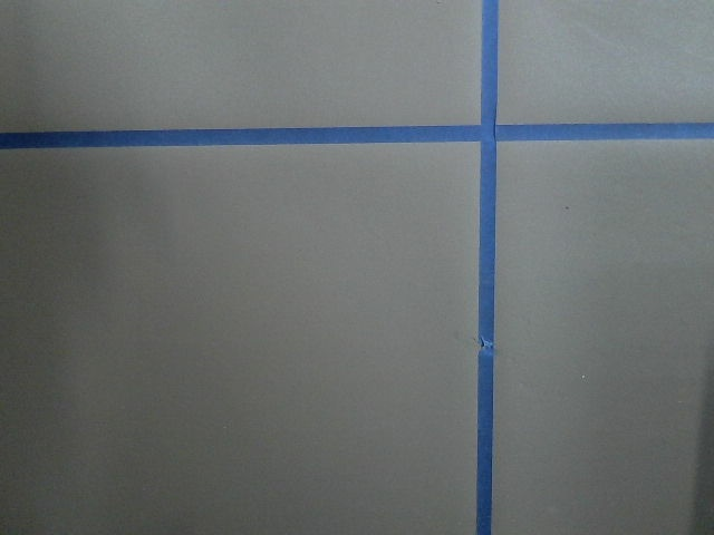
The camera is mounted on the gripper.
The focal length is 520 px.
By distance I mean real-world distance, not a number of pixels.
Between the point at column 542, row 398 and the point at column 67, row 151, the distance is 13.4in.
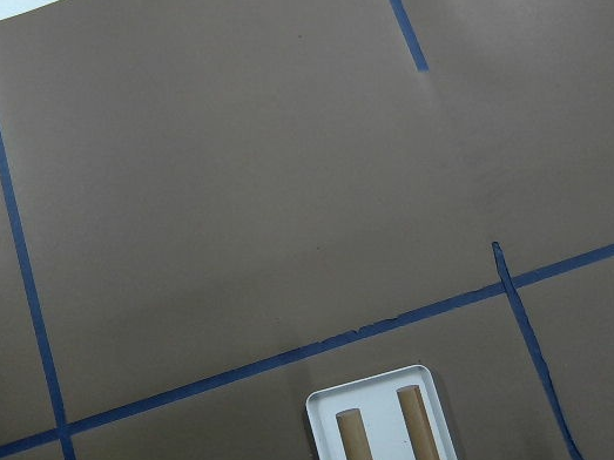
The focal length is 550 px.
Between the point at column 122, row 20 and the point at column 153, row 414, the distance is 14.8in.
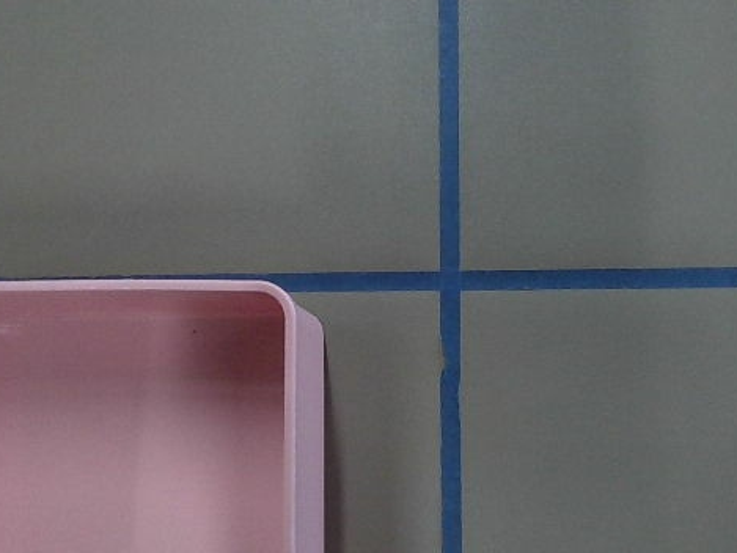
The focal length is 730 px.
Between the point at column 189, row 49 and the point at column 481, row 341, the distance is 8.9in.
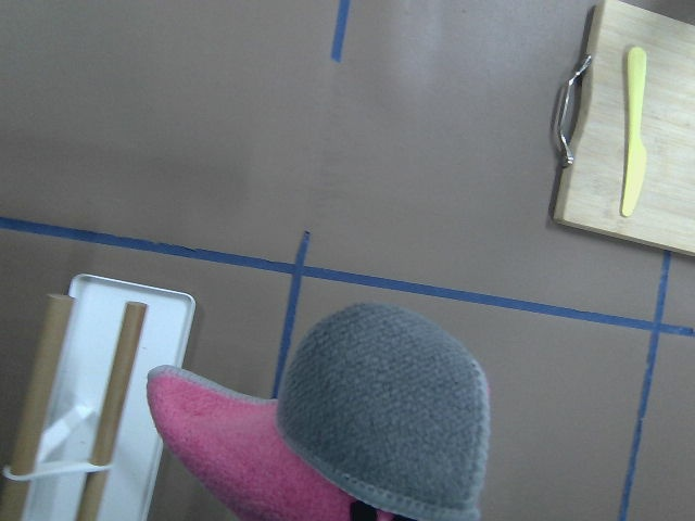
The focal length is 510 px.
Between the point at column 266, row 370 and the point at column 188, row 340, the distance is 3.1in.
